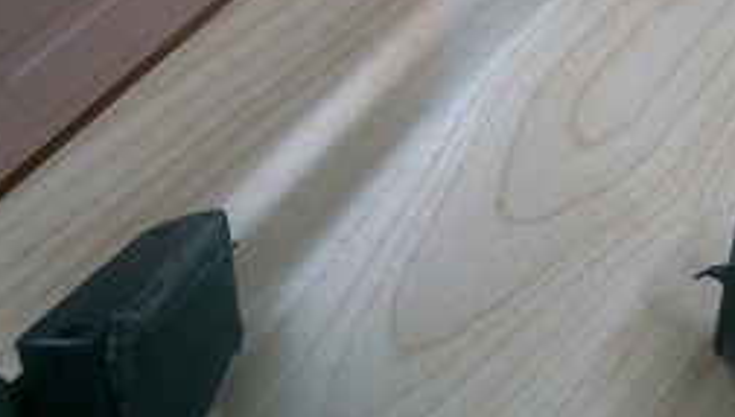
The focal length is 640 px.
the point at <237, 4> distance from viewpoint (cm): 14.1
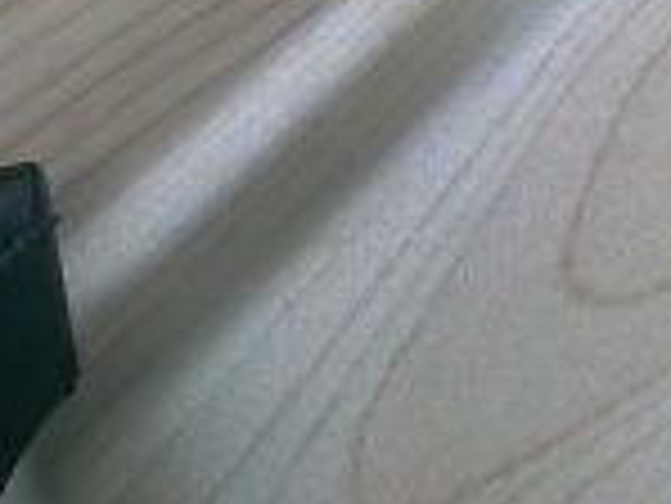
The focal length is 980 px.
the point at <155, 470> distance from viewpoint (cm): 9.7
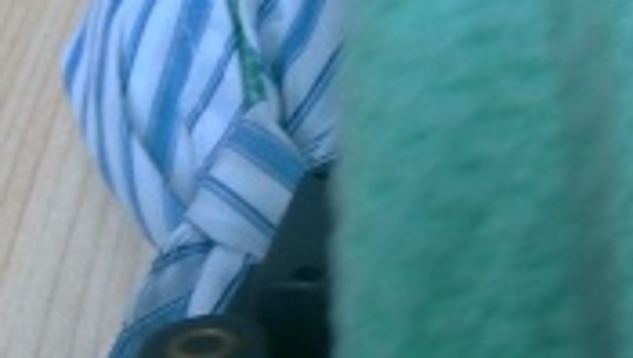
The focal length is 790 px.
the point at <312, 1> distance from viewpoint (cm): 12.2
